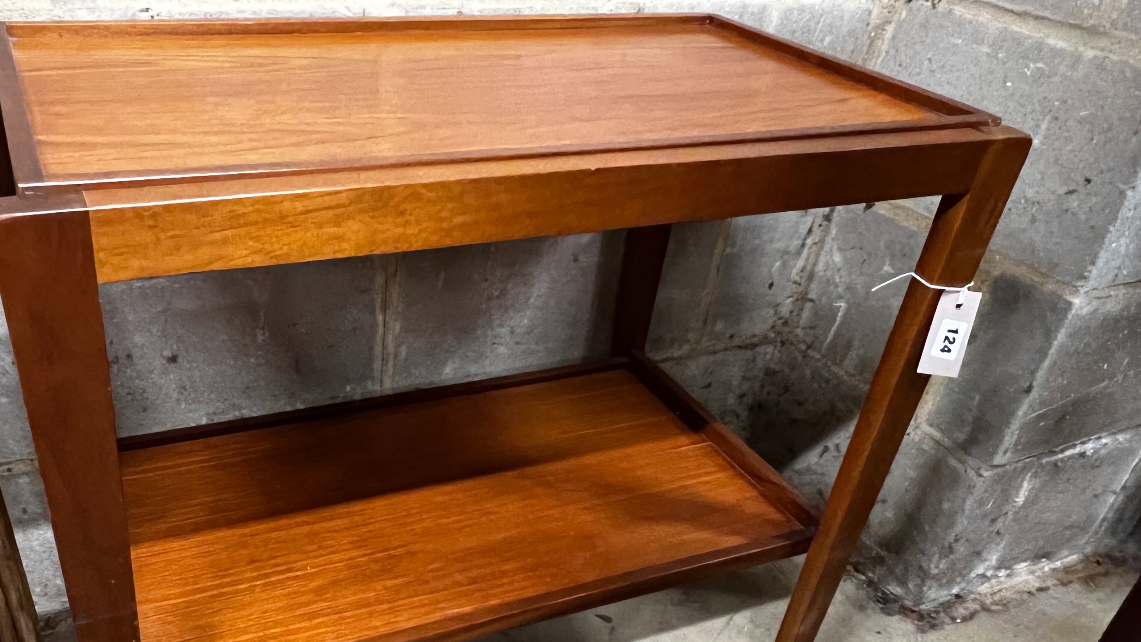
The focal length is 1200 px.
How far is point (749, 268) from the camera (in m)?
1.301
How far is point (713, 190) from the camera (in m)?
0.741
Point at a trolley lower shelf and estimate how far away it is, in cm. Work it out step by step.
Position in the image: (430, 525)
Edges: (139, 579), (763, 466)
Apparent span = √((763 − 139)² + (579 − 466)²) = 634 px
True span ≈ 53.9 cm
Depth = focal length × true span ÷ apparent span = 1200 × 53.9 ÷ 634 = 102.0 cm
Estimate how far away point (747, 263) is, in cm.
129.5
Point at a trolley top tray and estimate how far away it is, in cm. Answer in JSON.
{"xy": [411, 90], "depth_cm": 81.2}
